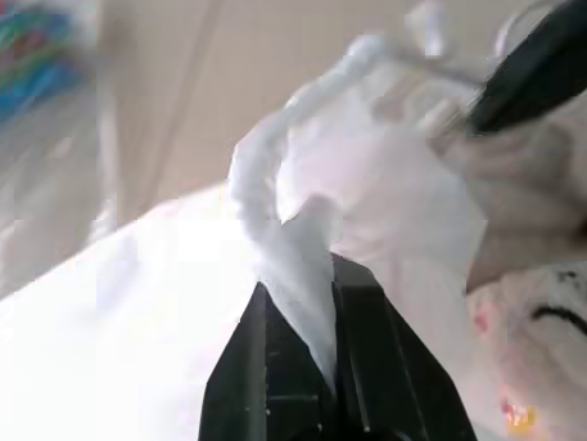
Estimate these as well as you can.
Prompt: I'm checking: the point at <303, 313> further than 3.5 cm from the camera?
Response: Yes.

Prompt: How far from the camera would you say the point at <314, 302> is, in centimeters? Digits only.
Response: 6.8

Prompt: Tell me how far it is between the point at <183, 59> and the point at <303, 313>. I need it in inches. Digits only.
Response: 9.5

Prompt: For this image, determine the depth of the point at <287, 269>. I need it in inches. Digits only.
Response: 2.8

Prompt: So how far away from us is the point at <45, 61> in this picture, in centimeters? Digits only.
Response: 28.7

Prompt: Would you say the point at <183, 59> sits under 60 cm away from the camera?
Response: Yes.

